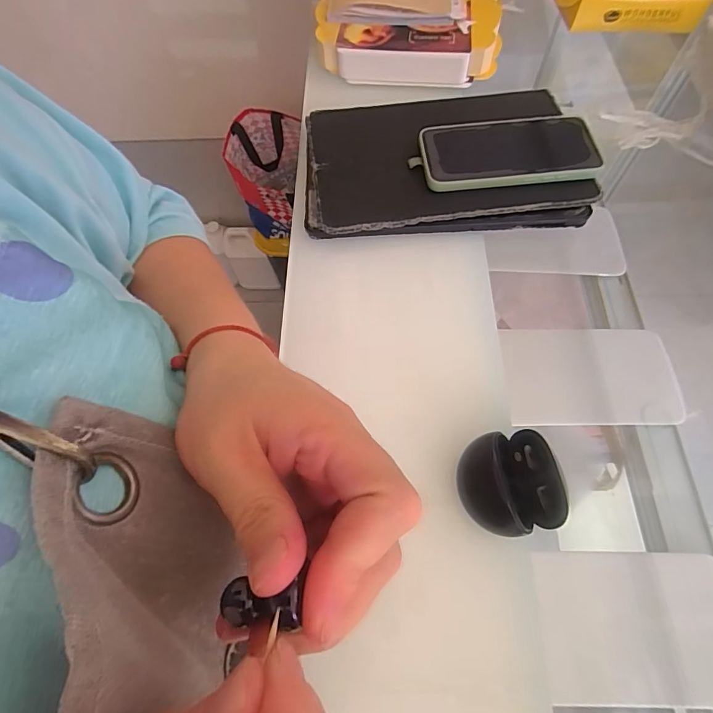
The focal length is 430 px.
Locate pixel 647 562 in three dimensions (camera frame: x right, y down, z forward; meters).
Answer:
(0.320, 0.227, 0.471)

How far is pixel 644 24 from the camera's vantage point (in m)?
0.480

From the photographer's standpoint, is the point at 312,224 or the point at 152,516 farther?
the point at 312,224

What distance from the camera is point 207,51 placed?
3.525ft

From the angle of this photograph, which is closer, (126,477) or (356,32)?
(126,477)

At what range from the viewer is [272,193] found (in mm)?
1039

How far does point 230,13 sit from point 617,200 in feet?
3.428

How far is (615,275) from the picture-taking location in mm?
640

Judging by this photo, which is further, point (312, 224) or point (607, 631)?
point (607, 631)

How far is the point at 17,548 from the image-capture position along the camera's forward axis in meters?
0.131

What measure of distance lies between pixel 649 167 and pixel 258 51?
0.958 m

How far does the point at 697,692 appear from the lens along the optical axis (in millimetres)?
428

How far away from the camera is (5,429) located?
0.427 ft

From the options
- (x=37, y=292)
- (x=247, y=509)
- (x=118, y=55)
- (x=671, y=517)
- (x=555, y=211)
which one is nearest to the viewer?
(x=247, y=509)

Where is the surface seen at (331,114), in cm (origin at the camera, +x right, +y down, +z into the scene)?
(-2.6, -24.9, 44.0)

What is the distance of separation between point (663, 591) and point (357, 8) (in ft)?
2.346

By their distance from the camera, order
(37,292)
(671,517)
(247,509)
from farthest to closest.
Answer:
1. (671,517)
2. (37,292)
3. (247,509)

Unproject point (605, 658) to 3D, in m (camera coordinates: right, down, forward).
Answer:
(0.271, 0.329, 0.467)

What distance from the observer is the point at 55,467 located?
0.443ft

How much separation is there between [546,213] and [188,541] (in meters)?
0.365

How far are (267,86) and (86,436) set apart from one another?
119.5cm

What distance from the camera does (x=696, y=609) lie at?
0.457 meters

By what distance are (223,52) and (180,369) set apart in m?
1.164
